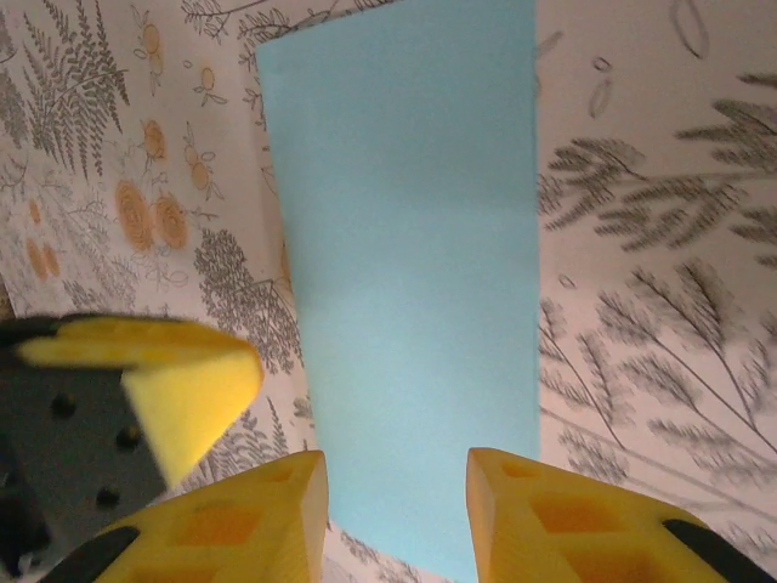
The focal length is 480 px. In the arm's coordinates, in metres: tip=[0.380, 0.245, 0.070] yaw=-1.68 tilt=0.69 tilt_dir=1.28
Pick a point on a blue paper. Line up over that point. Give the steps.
Blue paper: pixel (401, 103)
Going straight down, the gripper lands at: (522, 363)
Error right in the picture ≈ -0.040 m
Error up in the picture ≈ 0.071 m
Picture right, in the arm's axes = (cos(yaw), sin(yaw)) = (cos(-1.68), sin(-1.68)) = (-0.109, -0.994)
Picture up, in the arm's axes = (-sin(yaw), cos(yaw)) = (0.994, -0.109)
Move = error right × picture right + error up × picture up = -0.040 × (-0.109, -0.994) + 0.071 × (0.994, -0.109) = (0.075, 0.032) m
Goal = tip + move = (0.380, 0.245) + (0.075, 0.032) = (0.455, 0.277) m
Length of the move = √(0.075² + 0.032²) = 0.082 m
Lined up before the move (within 0.02 m)? 0.082 ≥ 0.02, so no
